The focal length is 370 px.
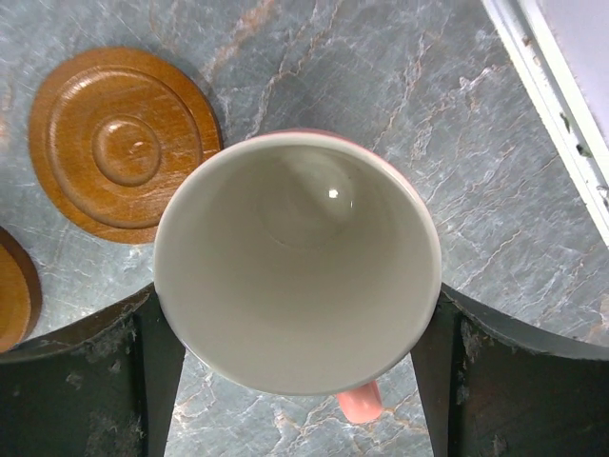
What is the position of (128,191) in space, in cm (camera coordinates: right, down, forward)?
(-10.3, -2.3, 22.0)

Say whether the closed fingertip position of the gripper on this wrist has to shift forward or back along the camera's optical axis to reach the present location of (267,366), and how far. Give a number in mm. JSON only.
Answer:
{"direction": "back", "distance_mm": 24}

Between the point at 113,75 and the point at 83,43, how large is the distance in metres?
0.030

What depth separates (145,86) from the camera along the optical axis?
0.203 metres

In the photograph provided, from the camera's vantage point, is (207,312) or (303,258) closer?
(207,312)

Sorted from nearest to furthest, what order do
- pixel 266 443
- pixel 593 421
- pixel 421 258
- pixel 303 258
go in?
pixel 593 421, pixel 421 258, pixel 303 258, pixel 266 443

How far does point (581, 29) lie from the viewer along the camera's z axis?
0.201 m

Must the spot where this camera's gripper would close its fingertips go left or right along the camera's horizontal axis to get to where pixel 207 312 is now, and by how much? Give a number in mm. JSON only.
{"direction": "left", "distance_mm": 31}

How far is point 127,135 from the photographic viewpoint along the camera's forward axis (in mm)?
213

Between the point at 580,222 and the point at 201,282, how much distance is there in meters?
0.231

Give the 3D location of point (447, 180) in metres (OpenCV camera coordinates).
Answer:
(0.087, -0.030, 0.223)

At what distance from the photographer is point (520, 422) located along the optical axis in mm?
70

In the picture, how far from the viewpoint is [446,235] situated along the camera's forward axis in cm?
23.1

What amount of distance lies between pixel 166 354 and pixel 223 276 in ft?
0.127

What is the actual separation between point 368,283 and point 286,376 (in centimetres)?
5.2

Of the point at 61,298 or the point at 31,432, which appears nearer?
the point at 31,432

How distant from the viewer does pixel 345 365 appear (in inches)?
5.03

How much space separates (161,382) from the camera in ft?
0.361

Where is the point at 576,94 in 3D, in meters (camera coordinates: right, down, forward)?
(0.156, -0.077, 0.211)

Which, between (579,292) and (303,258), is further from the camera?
(579,292)

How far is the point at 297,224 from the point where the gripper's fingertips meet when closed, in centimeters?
5.7

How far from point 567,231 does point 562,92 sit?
8.3cm

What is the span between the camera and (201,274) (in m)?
0.134

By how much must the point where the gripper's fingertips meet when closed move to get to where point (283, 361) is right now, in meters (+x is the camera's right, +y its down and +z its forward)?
(-0.005, 0.028, -0.020)

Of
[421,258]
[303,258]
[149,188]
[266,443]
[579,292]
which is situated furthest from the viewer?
[266,443]

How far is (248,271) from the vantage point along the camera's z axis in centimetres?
16.1

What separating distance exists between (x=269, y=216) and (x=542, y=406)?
0.493 ft
